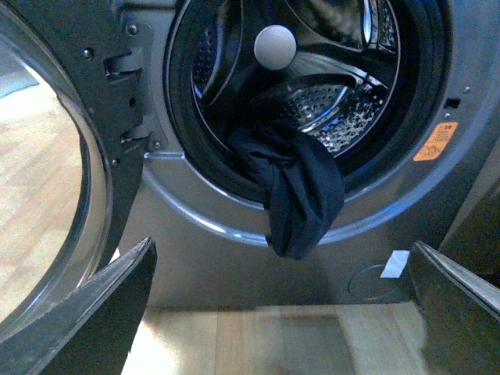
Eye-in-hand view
gripper-frame up/down to the washing machine at [99, 55]:
up: 3.2 centimeters
end effector to the washing machine at [99, 55] axial:
24.8 centimeters
the garment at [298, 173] separation from fingertips:
42.5 centimeters
the washing machine at [99, 55] sideways distance from gripper:
left: 15.5 centimeters
